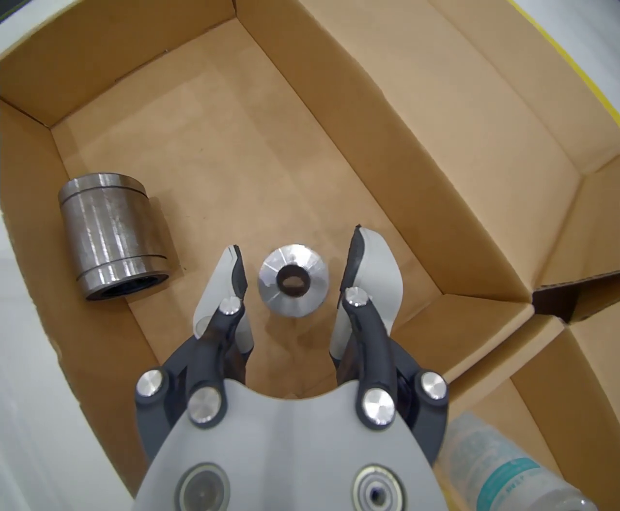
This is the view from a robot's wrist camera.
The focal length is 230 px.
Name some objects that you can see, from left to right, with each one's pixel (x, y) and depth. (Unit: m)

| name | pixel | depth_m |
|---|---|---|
| metal cylindrical bearing | [116, 248] | 0.130 |
| brown cardboard box | [282, 122] | 0.190 |

